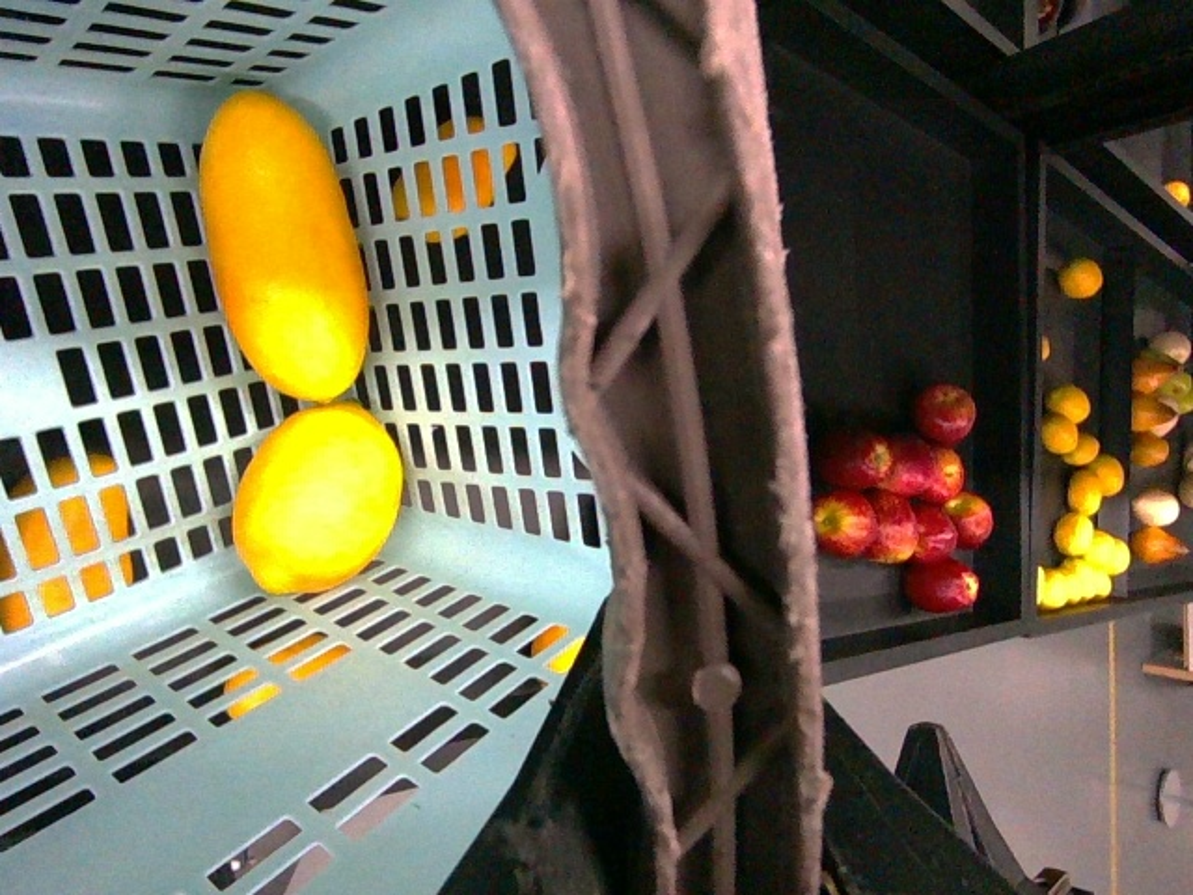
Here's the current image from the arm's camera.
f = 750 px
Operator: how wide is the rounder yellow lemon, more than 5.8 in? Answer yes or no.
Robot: no
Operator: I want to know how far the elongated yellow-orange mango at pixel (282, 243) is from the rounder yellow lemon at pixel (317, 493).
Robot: about 3.6 in
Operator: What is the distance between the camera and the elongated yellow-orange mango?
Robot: about 10.1 in
